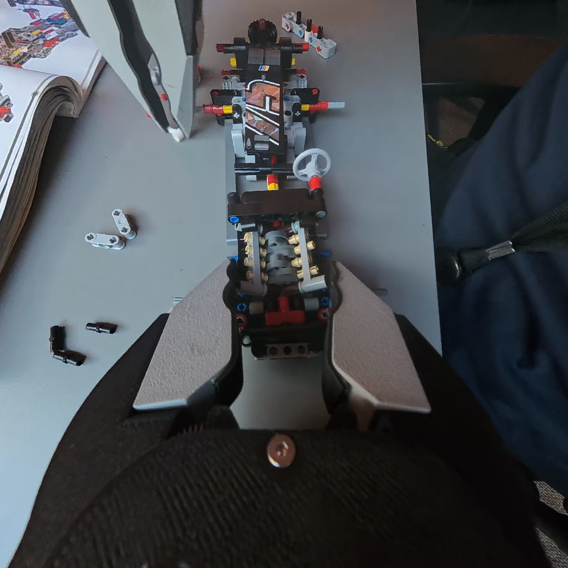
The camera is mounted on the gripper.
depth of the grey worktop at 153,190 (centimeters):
19.1
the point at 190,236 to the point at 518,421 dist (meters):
0.276
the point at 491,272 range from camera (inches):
6.8
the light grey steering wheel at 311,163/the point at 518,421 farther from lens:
point at 518,421
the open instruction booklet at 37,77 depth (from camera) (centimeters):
19.0
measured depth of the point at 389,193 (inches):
7.8
